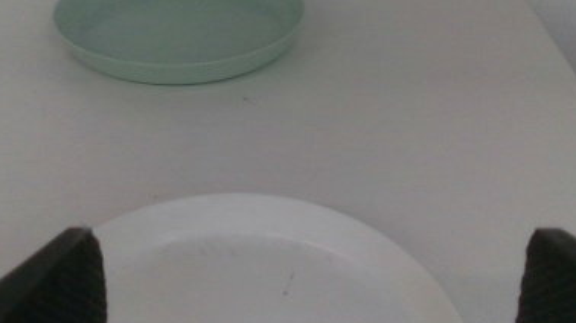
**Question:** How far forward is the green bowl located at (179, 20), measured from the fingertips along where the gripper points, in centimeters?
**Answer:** 43.3 centimeters

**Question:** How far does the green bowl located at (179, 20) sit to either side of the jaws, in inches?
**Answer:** Left 3.5 inches

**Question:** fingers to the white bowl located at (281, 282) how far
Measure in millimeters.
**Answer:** 210 millimeters

